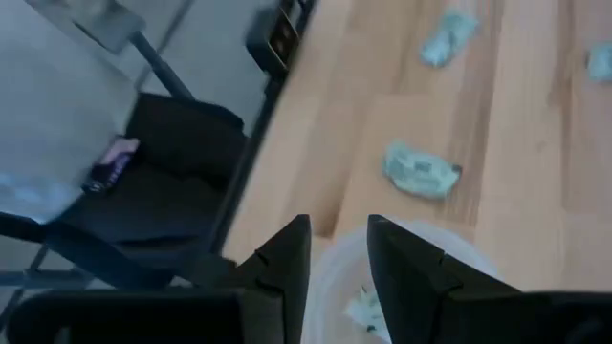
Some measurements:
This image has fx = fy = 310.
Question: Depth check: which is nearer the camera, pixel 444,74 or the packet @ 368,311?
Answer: the packet @ 368,311

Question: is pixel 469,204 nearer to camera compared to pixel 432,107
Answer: yep

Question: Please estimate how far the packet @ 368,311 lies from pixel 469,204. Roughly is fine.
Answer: 0.10 m

